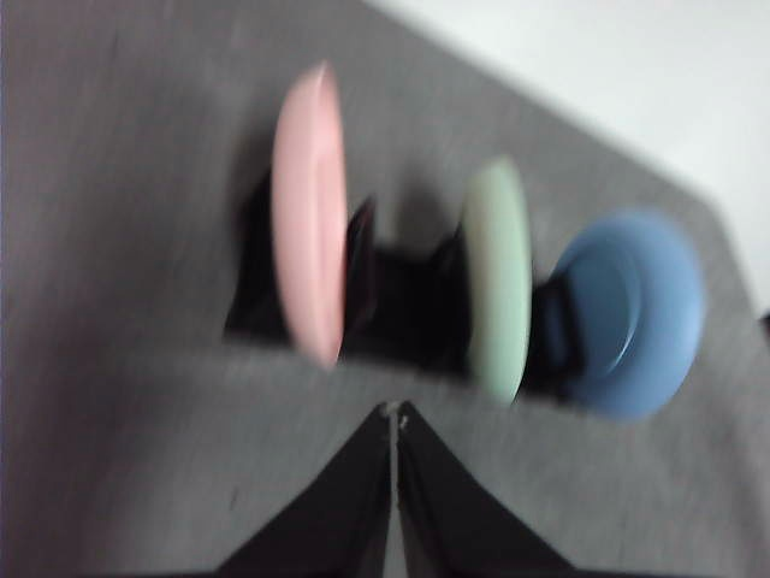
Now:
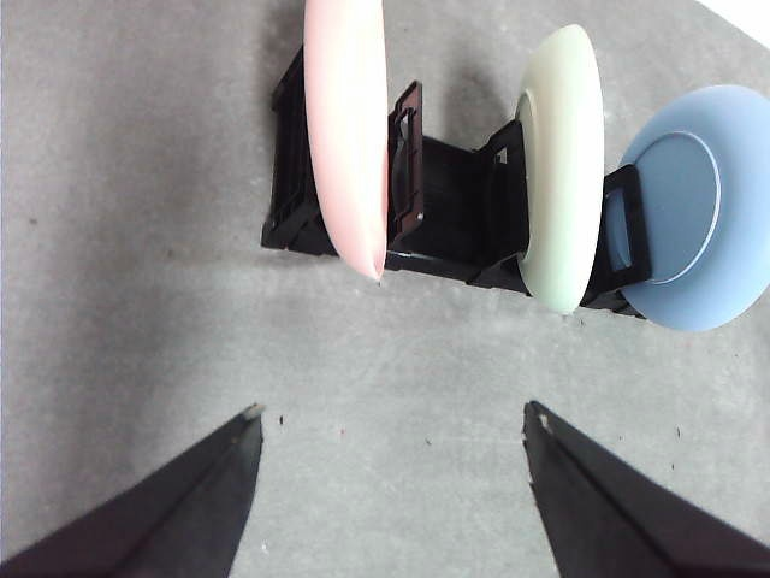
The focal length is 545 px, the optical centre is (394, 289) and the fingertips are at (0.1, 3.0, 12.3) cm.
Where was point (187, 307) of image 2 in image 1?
[149, 389]
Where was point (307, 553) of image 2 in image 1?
out of view
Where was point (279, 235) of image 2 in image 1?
[241, 326]
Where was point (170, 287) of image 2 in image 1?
[134, 369]
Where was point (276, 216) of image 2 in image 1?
[238, 308]
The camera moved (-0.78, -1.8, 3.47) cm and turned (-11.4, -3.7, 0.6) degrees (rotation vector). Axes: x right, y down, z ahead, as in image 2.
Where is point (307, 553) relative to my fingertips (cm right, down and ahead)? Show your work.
Same point in image 1: out of view, so can't triangulate
Depth ≈ 33.2 cm
Right of the camera = (x − centre x) × depth ÷ focal length = (307 − 394) × 33.2 ÷ 545 = -5.3 cm
Down from the camera = (y − centre y) × depth ÷ focal length = (553 − 289) × 33.2 ÷ 545 = 16.1 cm
From the fingertips = (right, down, depth) − fingertips = (-5.3, 16.1, 33.2) − (0.1, 3.0, 12.3) = (-5.4, 13.1, 20.9) cm
Would the fingertips close on that exact spot? no
